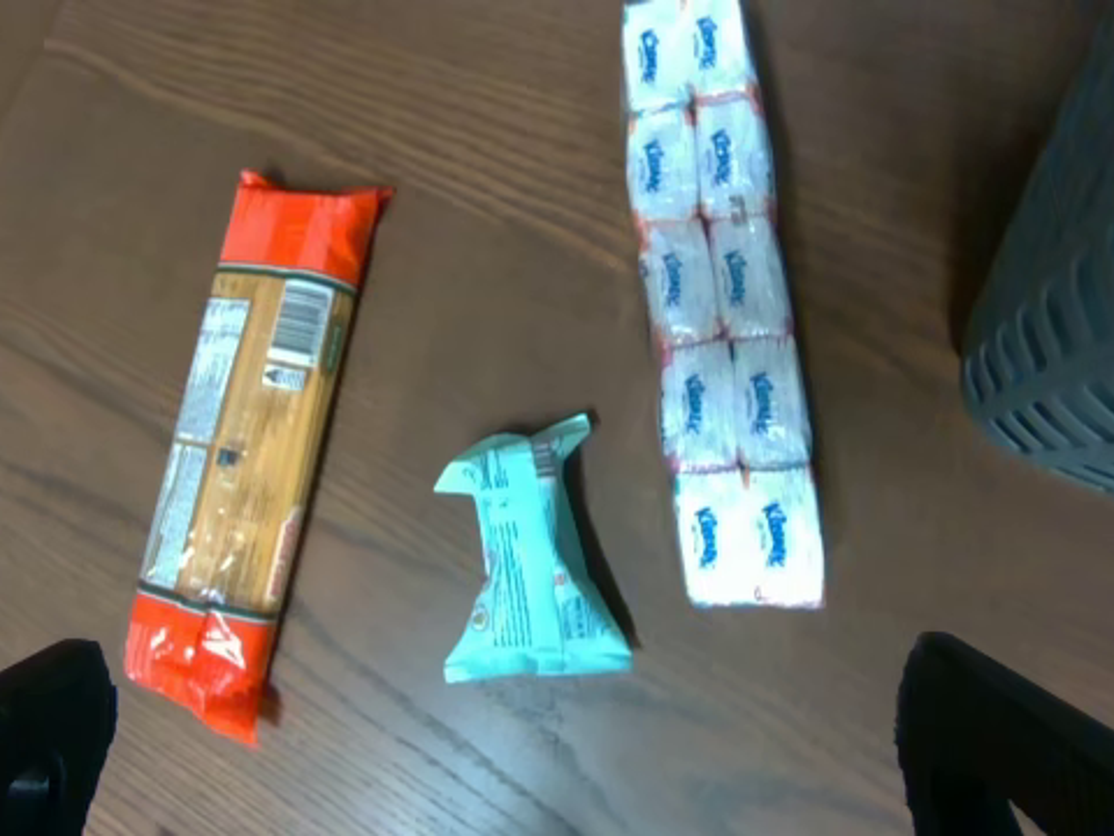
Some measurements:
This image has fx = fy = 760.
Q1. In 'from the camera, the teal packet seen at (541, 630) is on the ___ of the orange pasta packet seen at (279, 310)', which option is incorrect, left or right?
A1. Left

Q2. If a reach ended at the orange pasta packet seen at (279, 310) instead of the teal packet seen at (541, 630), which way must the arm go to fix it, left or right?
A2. Right

